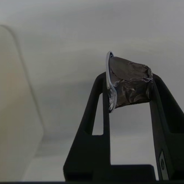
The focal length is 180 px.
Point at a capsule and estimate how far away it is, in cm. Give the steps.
Pixel: (129, 85)
Opposite edges: (106, 83), (152, 82)
Apparent size = √((152 − 106)² + (83 − 82)²) = 46 px
Real size ≈ 2.6 cm
Depth = focal length × real size ÷ apparent size = 180 × 2.6 ÷ 46 = 10.2 cm
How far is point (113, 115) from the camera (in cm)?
17.2
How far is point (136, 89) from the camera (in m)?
0.102
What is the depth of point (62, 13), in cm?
13.5
